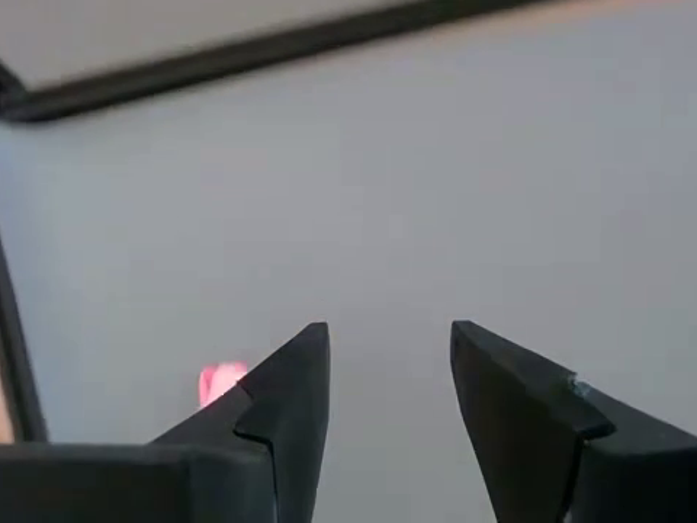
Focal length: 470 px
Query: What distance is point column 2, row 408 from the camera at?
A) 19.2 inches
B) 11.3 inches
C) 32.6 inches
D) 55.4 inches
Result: B)
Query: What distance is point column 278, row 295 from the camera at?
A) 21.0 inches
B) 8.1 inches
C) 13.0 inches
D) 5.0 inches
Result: C)
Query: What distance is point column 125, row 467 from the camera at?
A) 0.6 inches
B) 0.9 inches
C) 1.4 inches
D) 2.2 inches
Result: C)
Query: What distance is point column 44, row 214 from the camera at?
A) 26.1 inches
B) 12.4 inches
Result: B)
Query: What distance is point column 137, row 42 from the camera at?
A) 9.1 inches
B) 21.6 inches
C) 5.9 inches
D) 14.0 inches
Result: D)
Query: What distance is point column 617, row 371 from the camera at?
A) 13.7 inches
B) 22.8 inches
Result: A)
